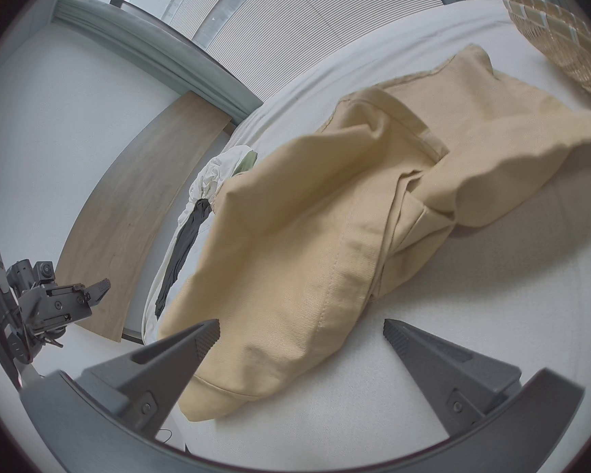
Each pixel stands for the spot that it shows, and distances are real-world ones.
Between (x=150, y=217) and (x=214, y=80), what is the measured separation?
36.83 inches

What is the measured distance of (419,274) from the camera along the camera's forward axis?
8.9cm

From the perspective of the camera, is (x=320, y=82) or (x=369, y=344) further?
(x=320, y=82)

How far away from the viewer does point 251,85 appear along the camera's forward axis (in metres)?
0.957

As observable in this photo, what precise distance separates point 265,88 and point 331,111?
108.5 cm

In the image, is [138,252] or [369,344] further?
[138,252]

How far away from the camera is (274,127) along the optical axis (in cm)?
42.7

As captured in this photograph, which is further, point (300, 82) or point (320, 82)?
point (300, 82)

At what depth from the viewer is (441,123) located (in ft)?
0.349

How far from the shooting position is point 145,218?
2.251ft

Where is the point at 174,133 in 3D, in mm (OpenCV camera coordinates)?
(-721, -607, 831)

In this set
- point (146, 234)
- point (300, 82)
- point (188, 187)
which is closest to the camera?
point (300, 82)

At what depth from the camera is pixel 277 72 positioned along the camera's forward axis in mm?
851

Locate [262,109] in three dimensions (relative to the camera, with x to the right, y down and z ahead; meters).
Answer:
(-0.179, -0.683, 0.815)

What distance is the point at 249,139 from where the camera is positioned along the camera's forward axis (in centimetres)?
51.5

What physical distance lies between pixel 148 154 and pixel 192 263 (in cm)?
85.6

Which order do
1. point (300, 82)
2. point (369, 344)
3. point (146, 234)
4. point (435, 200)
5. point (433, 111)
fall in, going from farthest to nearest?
1. point (146, 234)
2. point (300, 82)
3. point (433, 111)
4. point (369, 344)
5. point (435, 200)

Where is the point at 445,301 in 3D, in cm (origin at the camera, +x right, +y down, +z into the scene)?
(7.9, 3.5, 7.2)

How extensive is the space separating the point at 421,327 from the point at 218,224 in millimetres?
130

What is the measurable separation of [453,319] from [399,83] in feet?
0.812

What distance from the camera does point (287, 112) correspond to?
413 mm

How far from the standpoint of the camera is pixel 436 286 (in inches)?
3.11

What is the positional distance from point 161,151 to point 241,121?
2.047 feet
